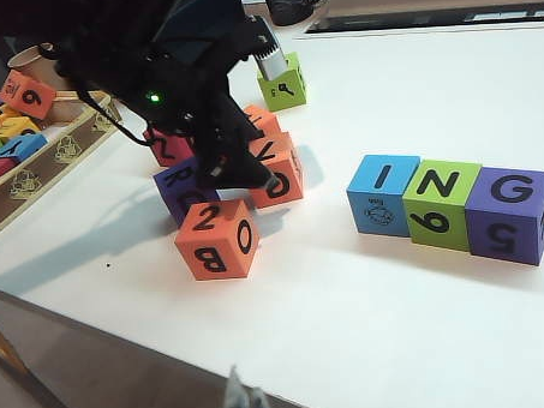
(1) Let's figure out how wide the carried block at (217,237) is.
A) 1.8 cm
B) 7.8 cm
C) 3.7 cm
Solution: B
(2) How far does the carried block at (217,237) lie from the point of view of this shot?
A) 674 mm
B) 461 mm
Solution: B
